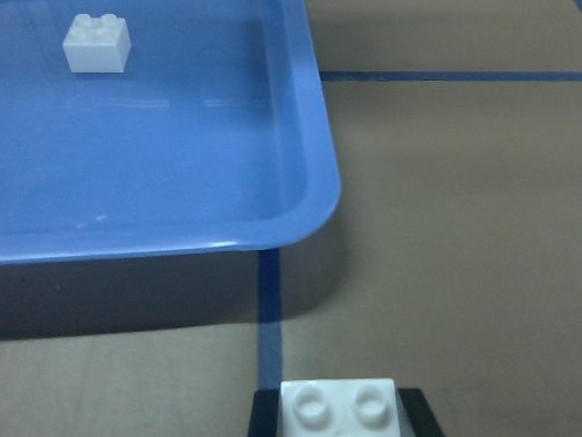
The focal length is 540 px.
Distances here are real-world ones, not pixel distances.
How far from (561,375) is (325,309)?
0.321ft

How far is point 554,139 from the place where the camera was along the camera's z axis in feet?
1.013

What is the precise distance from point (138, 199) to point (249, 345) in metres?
0.100

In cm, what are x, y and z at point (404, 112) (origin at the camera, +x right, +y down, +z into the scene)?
(6.8, -6.3, 32.4)

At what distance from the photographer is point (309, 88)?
0.286 metres

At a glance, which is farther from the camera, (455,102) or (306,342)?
(455,102)

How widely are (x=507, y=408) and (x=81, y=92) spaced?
0.286 meters

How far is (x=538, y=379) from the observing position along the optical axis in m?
0.213

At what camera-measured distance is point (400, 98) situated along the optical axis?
33.3cm

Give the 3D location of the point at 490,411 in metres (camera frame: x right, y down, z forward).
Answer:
(0.076, 0.074, 0.204)

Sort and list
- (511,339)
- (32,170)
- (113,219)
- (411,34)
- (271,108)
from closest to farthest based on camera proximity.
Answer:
(511,339)
(113,219)
(32,170)
(271,108)
(411,34)

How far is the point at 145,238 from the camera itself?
215 mm

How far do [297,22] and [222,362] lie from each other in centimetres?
21.1

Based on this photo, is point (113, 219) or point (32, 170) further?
point (32, 170)

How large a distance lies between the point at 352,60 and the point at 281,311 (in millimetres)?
198

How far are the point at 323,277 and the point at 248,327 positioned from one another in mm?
42

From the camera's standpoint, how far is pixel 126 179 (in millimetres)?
283

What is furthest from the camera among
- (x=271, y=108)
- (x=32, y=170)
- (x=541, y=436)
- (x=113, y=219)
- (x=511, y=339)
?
(x=271, y=108)

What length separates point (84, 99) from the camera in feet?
1.070

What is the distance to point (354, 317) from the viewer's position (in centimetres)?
23.1

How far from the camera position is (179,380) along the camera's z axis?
0.695 feet

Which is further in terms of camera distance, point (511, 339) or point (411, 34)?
point (411, 34)

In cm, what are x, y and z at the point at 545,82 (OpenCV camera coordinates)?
(16.2, -8.7, 34.5)
